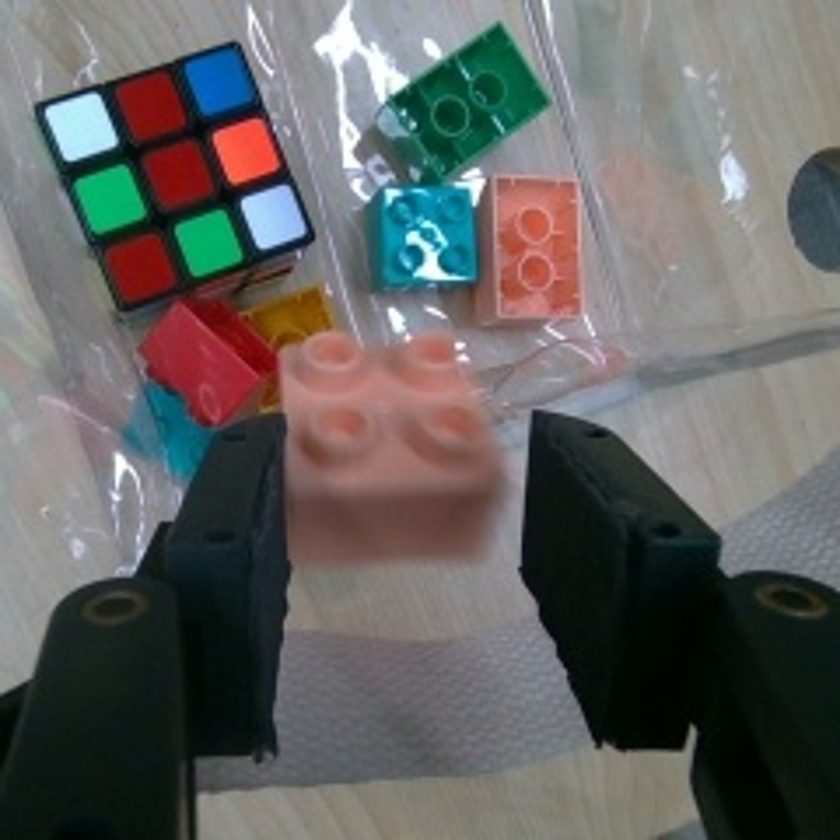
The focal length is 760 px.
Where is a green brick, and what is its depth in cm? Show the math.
Pixel: (463, 103)
Edge pixels: (434, 64), (493, 147)
Size in pixels = √((493 − 434)² + (147 − 64)²) = 102 px
True size ≈ 3.2 cm
Depth = focal length × true size ÷ size in pixels = 760 × 3.2 ÷ 102 = 23.8 cm
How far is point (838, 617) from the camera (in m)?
0.063
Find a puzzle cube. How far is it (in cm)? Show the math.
Pixel: (176, 169)
Edge pixels: (135, 74), (219, 286)
Size in pixels = √((219 − 135)² + (286 − 74)²) = 228 px
True size ≈ 5.7 cm
Depth = focal length × true size ÷ size in pixels = 760 × 5.7 ÷ 228 = 19.0 cm
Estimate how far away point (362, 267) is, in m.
0.264
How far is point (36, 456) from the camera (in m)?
0.245
